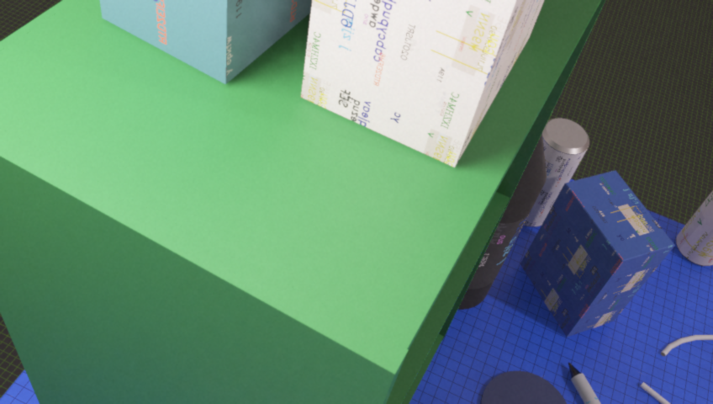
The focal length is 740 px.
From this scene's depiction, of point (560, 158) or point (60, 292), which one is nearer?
point (60, 292)

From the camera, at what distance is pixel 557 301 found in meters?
0.784

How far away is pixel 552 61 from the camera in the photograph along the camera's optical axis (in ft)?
1.101

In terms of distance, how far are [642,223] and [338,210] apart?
527 millimetres

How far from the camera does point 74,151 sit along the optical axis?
0.262m

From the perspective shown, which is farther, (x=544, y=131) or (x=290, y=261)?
(x=544, y=131)

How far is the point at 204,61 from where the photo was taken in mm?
291

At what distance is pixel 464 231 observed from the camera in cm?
26.4

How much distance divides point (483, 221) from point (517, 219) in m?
0.121

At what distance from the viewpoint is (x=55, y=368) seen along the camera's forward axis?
15.25 inches

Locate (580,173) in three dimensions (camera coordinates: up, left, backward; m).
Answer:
(0.078, -0.620, -2.045)

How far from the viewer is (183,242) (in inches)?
9.58

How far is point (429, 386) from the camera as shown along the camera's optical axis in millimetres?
723

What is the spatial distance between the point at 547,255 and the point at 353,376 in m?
0.581

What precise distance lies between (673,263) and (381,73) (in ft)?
2.340

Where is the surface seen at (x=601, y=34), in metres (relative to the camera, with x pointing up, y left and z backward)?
(0.561, -0.824, -2.485)

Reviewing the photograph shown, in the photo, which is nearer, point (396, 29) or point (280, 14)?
point (396, 29)
